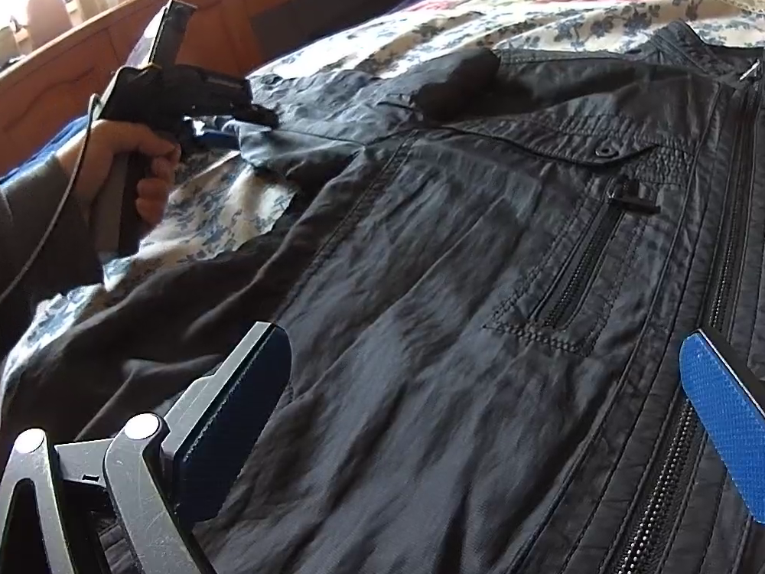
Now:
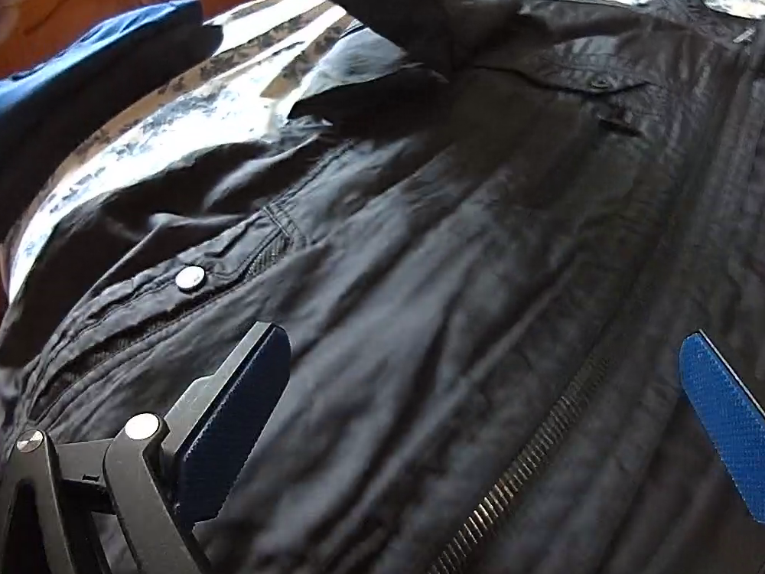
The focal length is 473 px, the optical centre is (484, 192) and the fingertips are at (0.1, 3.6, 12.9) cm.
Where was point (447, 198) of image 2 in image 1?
[447, 324]
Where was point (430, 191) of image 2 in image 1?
[426, 316]
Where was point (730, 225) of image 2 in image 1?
out of view
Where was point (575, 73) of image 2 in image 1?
[574, 140]
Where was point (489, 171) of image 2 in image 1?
[491, 283]
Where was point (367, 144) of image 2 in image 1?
[345, 251]
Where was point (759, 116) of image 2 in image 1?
out of view
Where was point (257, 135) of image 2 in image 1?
[233, 246]
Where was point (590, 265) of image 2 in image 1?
[625, 397]
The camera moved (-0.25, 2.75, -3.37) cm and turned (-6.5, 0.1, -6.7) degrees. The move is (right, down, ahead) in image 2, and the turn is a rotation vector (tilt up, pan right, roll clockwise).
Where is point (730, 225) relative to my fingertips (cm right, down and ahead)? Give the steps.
Match in image 1: out of view, so can't triangulate
Depth by eye: about 19.9 cm
Right of the camera: about 11.5 cm
Down from the camera: about 1.5 cm
From the fingertips = (right, down, depth) - fingertips = (11.5, 1.5, 19.9) - (0.1, 3.6, 12.9) = (11.4, -2.1, 7.0) cm
Would the fingertips close on that exact spot? no
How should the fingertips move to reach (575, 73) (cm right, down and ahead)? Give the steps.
Match in image 1: (574, 140)
Lens distortion: too large to triangulate
Depth by eye: about 32.1 cm
Right of the camera: about 6.4 cm
Down from the camera: about -8.3 cm
From the fingertips = (right, down, depth) - fingertips = (6.4, -8.3, 32.1) - (0.1, 3.6, 12.9) = (6.3, -11.9, 19.2) cm
Would the fingertips close on that exact spot? no
